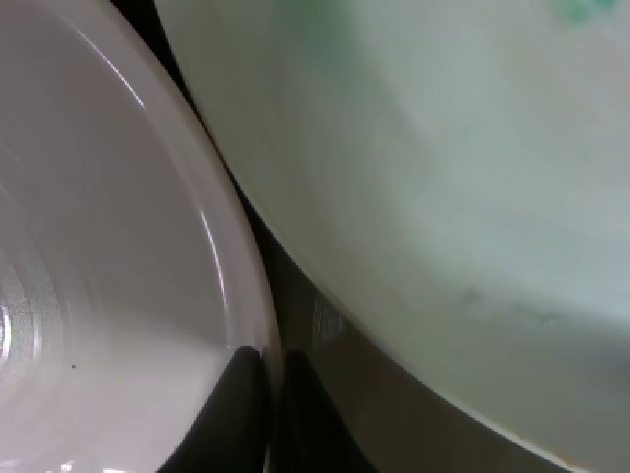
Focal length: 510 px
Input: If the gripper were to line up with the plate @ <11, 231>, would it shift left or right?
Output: left
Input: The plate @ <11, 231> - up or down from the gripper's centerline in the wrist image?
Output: up
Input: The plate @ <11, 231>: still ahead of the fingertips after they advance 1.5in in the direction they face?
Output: no
